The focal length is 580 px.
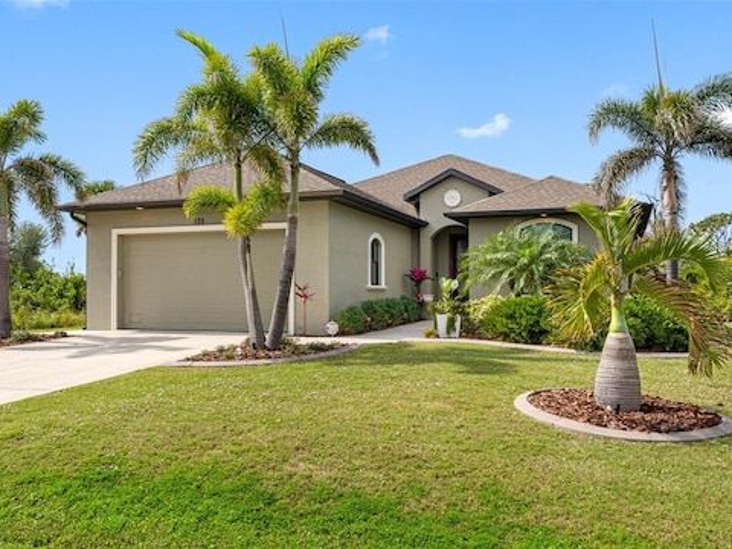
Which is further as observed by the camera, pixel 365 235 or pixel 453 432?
pixel 365 235

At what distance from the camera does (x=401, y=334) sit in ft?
49.7

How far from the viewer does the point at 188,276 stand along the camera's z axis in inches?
643

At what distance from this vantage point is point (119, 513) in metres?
4.36

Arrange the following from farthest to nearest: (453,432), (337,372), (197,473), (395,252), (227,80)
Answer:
1. (395,252)
2. (227,80)
3. (337,372)
4. (453,432)
5. (197,473)

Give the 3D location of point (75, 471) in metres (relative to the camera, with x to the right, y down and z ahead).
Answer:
(-2.53, 1.72, 4.92)

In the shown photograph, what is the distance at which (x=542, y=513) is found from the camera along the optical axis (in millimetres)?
4258

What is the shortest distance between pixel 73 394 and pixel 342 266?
886cm

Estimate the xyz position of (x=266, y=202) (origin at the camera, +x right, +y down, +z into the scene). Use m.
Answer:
(-1.87, -1.35, 10.68)

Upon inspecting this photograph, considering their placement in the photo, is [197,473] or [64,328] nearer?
[197,473]

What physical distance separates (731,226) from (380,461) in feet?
163

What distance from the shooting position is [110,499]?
4.51m

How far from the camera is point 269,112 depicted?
35.4 feet

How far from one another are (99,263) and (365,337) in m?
8.33

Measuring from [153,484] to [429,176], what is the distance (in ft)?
72.2

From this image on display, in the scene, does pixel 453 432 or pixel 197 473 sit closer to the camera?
pixel 197 473

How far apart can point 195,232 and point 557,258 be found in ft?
31.8

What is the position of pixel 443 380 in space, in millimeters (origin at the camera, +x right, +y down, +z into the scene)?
(1070, 1480, 8089)

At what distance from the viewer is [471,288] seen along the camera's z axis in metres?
18.1

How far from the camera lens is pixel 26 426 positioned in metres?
5.93

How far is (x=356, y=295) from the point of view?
1641 centimetres

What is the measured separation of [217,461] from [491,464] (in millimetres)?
2389

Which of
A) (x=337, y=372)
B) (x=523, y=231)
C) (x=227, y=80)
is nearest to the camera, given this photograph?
(x=337, y=372)
